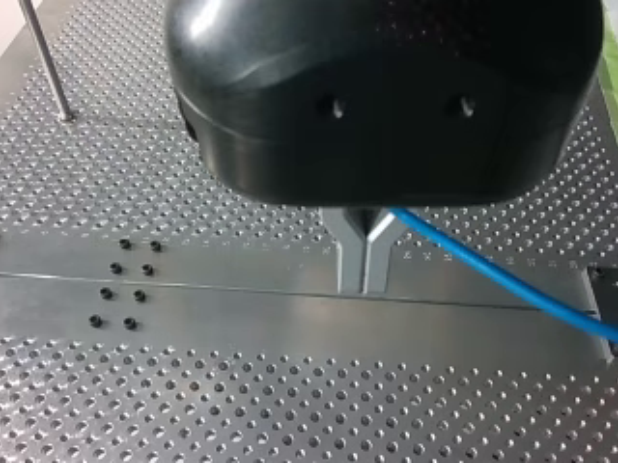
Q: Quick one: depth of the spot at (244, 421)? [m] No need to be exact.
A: About 0.46 m from the camera.
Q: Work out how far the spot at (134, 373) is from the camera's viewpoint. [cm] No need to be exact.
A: About 49 cm from the camera.
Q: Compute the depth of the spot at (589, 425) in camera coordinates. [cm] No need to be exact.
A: It's about 46 cm away.
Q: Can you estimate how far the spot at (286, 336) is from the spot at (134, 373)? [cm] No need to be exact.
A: It comes to 13 cm.
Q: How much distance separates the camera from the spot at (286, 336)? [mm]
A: 511 mm from the camera.
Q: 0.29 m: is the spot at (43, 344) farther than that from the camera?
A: yes
